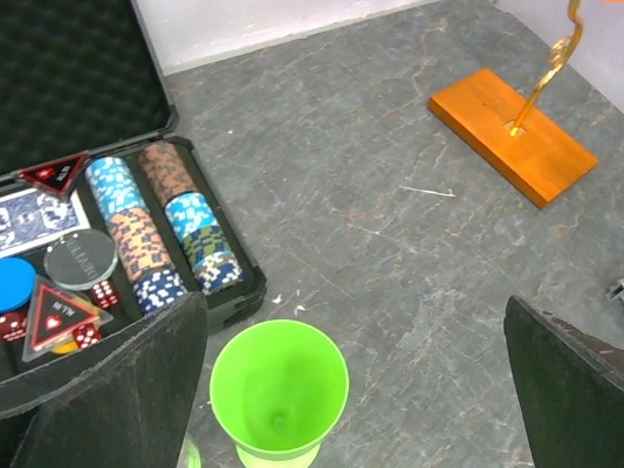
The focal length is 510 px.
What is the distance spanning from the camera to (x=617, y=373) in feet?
0.273

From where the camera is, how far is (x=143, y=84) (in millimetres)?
557

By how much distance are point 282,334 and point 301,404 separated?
76 millimetres

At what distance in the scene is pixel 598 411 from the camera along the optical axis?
0.281ft

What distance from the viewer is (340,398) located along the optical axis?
0.313m

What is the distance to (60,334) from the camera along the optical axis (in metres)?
0.433

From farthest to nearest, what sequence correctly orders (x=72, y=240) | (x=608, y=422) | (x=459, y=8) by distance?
(x=459, y=8), (x=72, y=240), (x=608, y=422)

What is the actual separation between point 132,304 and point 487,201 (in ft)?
1.367

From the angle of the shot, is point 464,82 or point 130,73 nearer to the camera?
point 130,73

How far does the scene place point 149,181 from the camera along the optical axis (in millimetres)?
522

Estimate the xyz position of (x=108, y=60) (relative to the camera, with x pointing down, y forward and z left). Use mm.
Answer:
(-177, 542, 206)

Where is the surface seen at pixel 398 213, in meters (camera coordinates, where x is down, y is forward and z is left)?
(-0.024, 0.591, -0.103)

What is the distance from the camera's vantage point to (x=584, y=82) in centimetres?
75.5

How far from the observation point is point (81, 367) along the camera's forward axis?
0.319 feet

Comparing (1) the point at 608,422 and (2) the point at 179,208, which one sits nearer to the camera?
(1) the point at 608,422

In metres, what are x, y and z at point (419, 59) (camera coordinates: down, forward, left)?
(-0.260, 0.746, -0.161)

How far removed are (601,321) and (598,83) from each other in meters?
0.420

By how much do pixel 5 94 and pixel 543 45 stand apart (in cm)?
74.8

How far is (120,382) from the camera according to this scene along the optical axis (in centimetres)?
9.8

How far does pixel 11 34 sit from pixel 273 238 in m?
0.310

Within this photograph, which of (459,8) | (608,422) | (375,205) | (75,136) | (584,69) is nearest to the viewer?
(608,422)

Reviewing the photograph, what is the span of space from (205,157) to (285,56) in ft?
0.693
